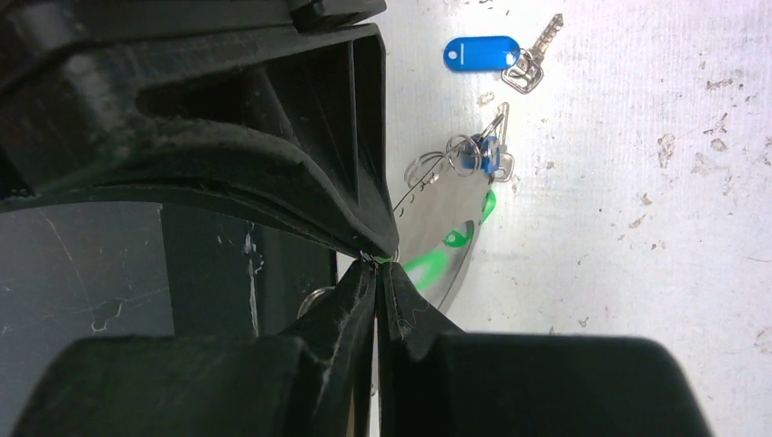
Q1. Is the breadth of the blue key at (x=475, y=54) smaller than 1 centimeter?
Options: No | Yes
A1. No

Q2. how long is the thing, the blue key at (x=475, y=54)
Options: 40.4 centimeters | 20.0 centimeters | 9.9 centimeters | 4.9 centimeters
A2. 4.9 centimeters

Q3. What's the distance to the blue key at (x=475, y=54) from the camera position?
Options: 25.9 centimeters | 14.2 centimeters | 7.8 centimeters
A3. 25.9 centimeters

